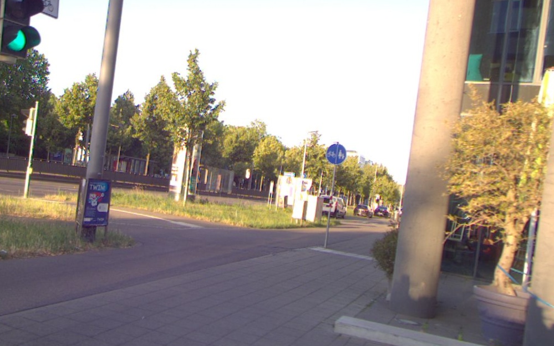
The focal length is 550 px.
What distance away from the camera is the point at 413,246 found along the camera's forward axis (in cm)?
798

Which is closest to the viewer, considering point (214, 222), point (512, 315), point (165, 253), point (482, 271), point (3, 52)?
point (3, 52)

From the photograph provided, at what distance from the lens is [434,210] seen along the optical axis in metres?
7.96

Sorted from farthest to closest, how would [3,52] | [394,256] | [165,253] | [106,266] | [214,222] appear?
[214,222] > [165,253] > [394,256] > [106,266] > [3,52]

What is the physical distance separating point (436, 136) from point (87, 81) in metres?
34.7

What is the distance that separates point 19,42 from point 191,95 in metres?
20.9

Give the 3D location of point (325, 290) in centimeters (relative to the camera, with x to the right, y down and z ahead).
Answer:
(74, 182, 902)

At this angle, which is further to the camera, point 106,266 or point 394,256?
point 394,256

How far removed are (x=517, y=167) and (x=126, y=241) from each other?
23.9 feet

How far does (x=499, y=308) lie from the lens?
679 centimetres

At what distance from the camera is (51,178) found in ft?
114

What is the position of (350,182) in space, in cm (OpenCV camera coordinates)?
(802, 105, 6439)

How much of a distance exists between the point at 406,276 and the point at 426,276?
27 centimetres

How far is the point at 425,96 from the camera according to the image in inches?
320

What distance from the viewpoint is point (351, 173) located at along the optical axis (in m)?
72.2

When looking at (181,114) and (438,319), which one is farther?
(181,114)

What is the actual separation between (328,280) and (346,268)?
228 cm

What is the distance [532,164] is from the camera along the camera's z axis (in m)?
6.95

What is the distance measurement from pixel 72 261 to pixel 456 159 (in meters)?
5.64

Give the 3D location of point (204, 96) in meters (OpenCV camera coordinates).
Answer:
(-3.30, -3.29, 24.43)

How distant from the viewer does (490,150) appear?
6451 mm

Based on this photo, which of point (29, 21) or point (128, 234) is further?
point (128, 234)

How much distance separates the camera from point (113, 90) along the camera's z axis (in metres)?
10.4
